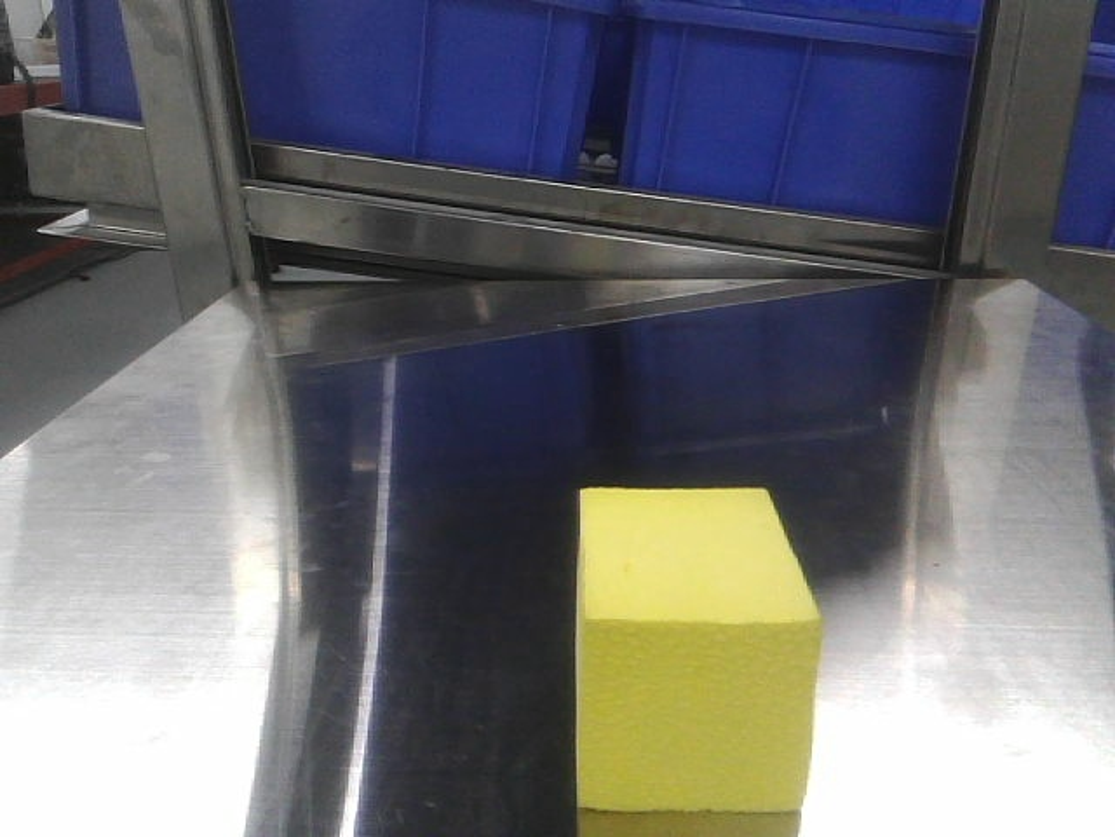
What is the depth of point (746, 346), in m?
0.786
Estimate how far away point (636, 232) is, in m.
0.722
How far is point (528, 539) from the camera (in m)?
0.346
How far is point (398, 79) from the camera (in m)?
0.722
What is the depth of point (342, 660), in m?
0.281
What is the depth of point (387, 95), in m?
0.725
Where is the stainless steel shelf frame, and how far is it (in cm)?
(335, 257), 76.9 cm
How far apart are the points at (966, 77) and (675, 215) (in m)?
0.244
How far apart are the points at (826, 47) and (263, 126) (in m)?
0.478
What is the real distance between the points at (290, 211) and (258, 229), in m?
0.032
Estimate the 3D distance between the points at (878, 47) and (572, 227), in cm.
28.0
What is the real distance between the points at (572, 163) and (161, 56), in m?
0.333
